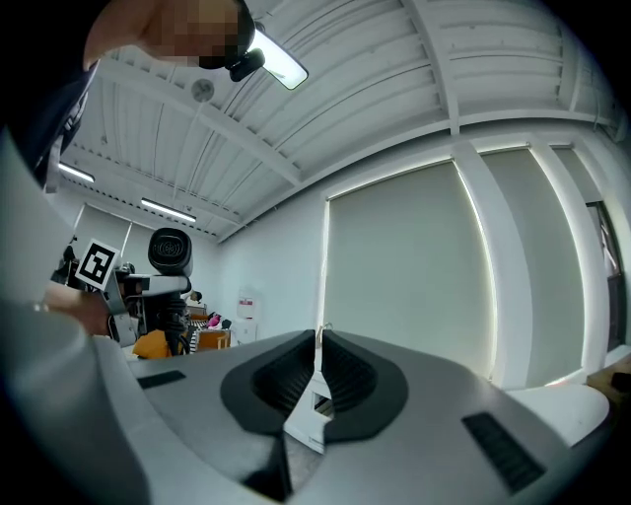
**I want to know how far the surface at (419, 297) is from the camera.
1. 2.20m 2. 0.54m 3. 1.09m 4. 0.27m**
3

**Now determine: the surface at (411, 278) or the surface at (204, 308), which is farther from the camera?
1. the surface at (411, 278) 2. the surface at (204, 308)**
2

**If I'm looking through this camera, how far away is the surface at (312, 234)?
1. 1.83m 2. 0.40m 3. 0.85m**
1

**Please tell me the depth of the surface at (266, 222) as seen from the camera.
1. 10.95m 2. 5.38m 3. 2.64m 4. 22.31m**
3

